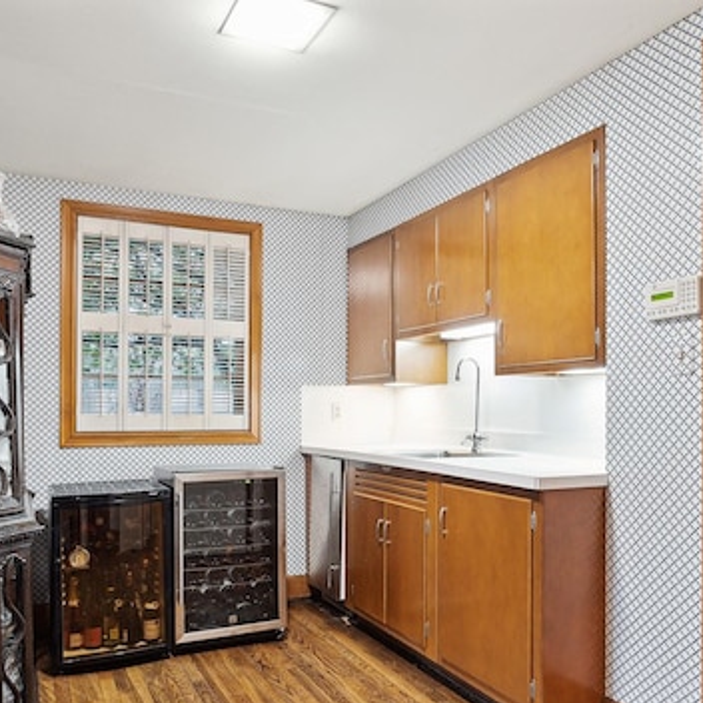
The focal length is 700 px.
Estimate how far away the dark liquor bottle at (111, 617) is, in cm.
335.4
